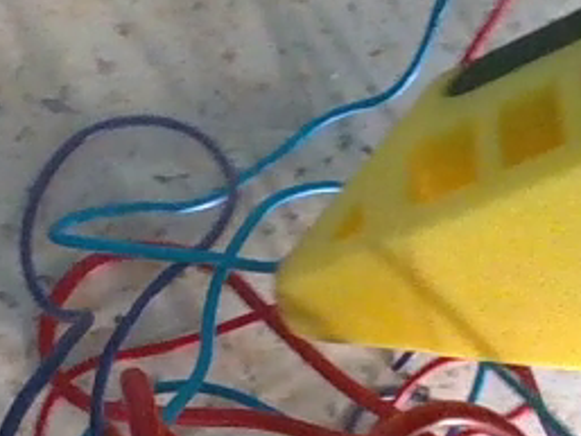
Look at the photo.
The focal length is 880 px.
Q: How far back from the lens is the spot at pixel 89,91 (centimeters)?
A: 14.2
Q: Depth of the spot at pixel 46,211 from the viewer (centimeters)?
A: 13.8
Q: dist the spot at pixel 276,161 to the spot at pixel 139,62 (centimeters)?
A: 3.2
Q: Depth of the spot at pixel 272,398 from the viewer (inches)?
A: 6.4
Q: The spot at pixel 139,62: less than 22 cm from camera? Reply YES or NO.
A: YES.
